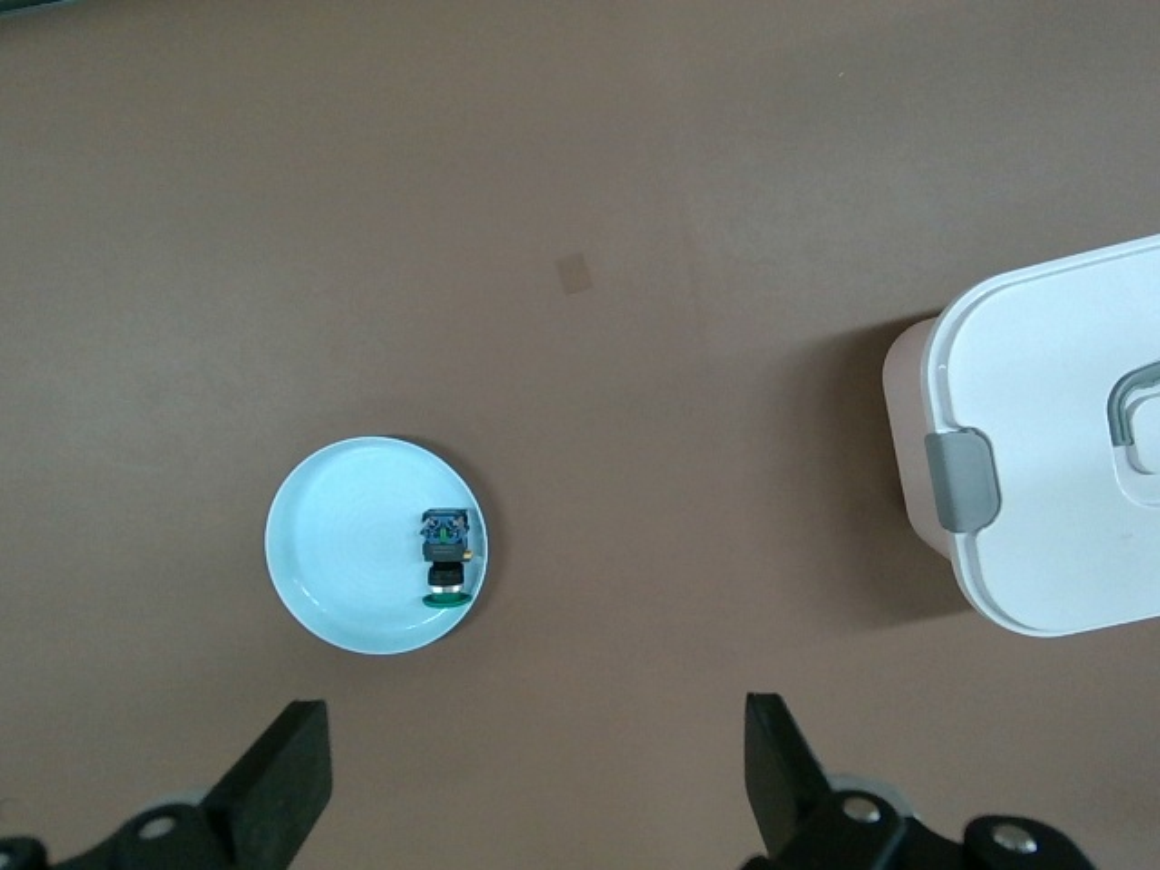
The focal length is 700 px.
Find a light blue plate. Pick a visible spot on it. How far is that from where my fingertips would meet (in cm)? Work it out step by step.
Where the fingertips would meet: at (541, 708), depth ≈ 16.4 cm
Light blue plate: at (345, 542), depth ≈ 59.7 cm
Ahead = object depth − fingertip depth = 59.7 − 16.4 = 43.3 cm
Right of the fingertips ≈ -19.4 cm
Down from the fingertips ≈ 2.3 cm
Distance = √(ahead² + right² + down²) = √(43.3² + (-19.4)² + 2.3²) = 47.5 cm
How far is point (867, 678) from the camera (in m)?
0.608
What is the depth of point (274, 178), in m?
0.566
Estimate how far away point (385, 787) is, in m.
0.623
